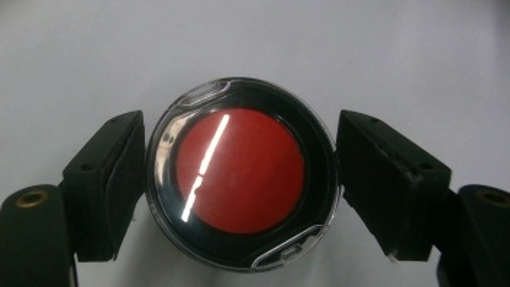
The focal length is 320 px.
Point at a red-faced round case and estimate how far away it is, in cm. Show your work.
Position in the image: (241, 174)
Edge pixels: (148, 174), (338, 174)
Apparent size = 338 − 148 = 190 px
Physical size ≈ 5.2 cm
Distance from the camera = focal length × physical size ÷ apparent size = 320 × 5.2 ÷ 190 = 8.8 cm
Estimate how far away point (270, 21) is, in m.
0.19
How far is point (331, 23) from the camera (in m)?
0.19
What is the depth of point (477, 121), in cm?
17.1
